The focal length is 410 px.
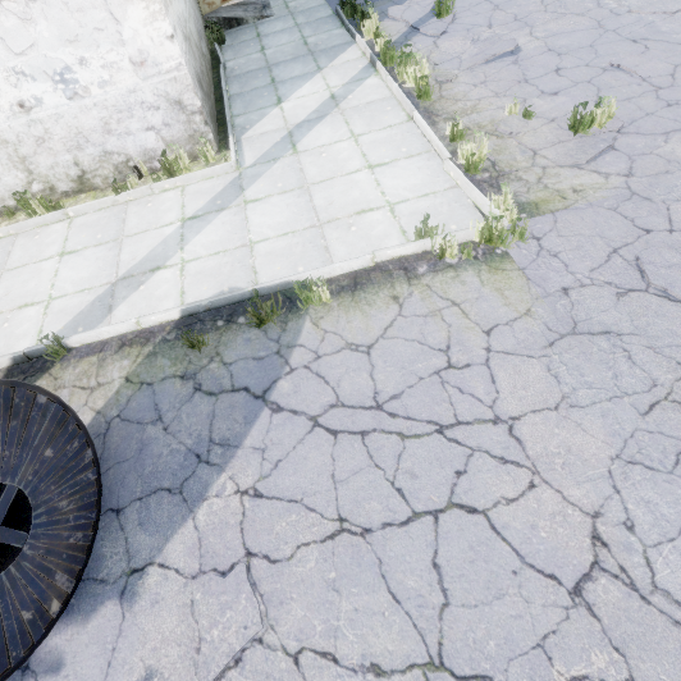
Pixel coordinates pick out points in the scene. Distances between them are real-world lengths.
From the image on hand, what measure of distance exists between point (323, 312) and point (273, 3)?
12.0 m

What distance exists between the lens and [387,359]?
4285 millimetres

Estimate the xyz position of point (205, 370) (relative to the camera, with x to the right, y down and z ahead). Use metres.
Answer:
(-1.53, 0.35, 4.51)

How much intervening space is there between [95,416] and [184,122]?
16.8ft

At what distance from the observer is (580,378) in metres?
3.89

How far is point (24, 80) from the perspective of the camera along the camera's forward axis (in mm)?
5886

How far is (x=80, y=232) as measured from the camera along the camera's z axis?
6551 mm

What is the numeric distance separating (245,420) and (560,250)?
3983 mm

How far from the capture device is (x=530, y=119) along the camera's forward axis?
21.4 ft

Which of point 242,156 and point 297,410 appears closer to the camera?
point 297,410

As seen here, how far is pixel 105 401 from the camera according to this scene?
4.43 metres

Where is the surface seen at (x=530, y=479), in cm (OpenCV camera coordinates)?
(154, 114, 340)

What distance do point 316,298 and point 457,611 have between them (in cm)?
320

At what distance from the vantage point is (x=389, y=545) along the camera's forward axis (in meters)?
3.22

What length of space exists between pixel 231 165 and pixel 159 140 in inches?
48.3

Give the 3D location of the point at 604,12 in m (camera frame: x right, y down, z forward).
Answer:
(4.94, -6.15, 8.34)

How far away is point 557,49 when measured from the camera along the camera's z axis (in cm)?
775

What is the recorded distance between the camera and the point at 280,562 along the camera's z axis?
10.6ft

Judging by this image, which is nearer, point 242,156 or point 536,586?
point 536,586

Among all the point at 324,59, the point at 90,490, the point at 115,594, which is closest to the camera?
the point at 115,594

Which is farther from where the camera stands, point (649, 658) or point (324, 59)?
point (324, 59)

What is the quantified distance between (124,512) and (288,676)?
79.1 inches

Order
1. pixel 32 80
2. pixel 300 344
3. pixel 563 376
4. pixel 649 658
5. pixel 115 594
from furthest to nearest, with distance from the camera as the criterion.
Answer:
pixel 32 80, pixel 300 344, pixel 563 376, pixel 115 594, pixel 649 658
